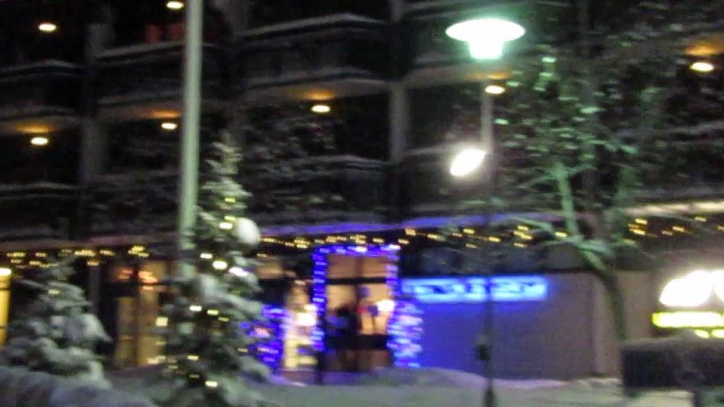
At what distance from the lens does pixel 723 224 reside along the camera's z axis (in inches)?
887

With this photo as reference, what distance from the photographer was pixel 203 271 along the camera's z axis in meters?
12.9

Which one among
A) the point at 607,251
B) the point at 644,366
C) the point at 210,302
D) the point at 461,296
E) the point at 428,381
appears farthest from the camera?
the point at 461,296

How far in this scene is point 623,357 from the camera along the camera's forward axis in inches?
325

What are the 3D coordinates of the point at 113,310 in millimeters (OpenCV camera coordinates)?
(-6814, 2942, 30623)

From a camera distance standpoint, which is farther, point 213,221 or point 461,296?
point 461,296

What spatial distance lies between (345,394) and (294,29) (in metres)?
11.1

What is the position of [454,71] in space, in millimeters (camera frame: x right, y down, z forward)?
(2049, -2956, 25076)

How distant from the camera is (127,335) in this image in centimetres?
3062

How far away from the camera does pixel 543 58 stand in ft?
59.8

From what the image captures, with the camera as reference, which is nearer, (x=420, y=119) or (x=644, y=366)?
(x=644, y=366)

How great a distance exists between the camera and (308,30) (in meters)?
26.0

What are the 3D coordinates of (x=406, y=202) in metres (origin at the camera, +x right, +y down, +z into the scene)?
(0.98, -0.02, 25.08)

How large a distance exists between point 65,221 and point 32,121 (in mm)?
3211

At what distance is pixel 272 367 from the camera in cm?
2683

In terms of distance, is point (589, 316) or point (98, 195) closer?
point (589, 316)

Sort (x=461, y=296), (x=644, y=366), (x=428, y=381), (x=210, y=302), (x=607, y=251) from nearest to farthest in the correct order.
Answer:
(x=644, y=366) → (x=210, y=302) → (x=607, y=251) → (x=428, y=381) → (x=461, y=296)

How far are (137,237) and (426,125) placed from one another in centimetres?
821

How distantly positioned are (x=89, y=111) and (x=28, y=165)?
3076mm

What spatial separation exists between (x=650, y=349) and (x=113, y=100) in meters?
23.1

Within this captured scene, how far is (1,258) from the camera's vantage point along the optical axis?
32.1 m

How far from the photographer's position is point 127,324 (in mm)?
30589

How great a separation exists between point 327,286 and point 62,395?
20.4 meters
